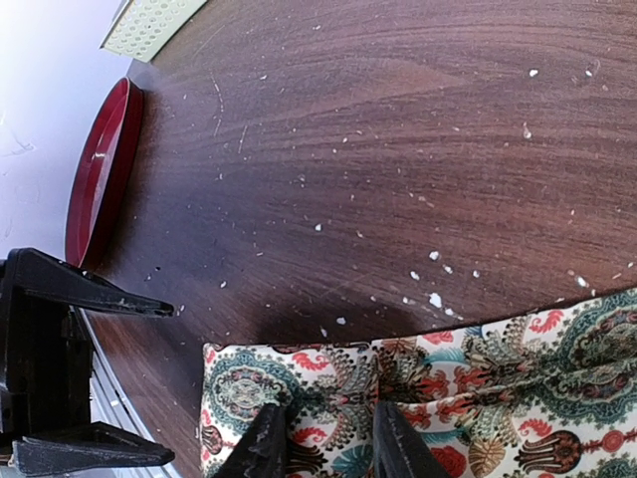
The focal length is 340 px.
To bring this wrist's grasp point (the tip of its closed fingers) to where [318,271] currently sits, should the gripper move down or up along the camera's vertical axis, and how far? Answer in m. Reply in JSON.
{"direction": "up", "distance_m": 0.040}

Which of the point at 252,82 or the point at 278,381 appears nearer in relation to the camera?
the point at 278,381

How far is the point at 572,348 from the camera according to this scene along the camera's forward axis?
74mm

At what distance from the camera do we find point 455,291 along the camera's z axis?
0.349 feet

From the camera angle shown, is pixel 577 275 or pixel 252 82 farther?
pixel 252 82

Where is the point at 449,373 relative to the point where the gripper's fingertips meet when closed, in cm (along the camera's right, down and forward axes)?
(3.8, -1.1, 0.4)

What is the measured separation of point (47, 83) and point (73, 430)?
0.63 metres

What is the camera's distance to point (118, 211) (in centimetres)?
33.8

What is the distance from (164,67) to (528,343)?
439 millimetres

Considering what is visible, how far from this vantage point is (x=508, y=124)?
0.10m

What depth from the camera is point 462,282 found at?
4.14 inches

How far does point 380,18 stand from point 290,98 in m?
0.07

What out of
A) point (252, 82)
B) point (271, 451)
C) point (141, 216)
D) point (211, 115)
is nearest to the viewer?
point (271, 451)

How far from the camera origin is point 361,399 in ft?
0.31

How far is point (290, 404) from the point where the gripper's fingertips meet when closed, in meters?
0.01

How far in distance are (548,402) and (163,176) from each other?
29.8 centimetres

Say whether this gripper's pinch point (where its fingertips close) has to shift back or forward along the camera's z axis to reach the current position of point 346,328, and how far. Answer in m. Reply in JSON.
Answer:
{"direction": "forward", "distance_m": 0.038}

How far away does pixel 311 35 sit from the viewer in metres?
0.18

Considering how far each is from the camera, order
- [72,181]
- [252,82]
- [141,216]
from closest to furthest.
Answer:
1. [252,82]
2. [141,216]
3. [72,181]

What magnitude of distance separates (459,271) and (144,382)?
10.17 inches

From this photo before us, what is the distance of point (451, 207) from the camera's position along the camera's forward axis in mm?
112

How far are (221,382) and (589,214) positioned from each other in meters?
0.13

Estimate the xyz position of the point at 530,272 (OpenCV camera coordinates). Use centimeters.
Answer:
(6.5, 1.1, 9.1)

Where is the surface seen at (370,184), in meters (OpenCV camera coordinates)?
(0.019, -0.021, 0.135)

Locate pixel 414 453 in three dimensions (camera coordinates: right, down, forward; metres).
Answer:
(0.020, 0.048, 0.063)

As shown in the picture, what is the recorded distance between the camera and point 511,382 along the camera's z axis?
0.277 feet
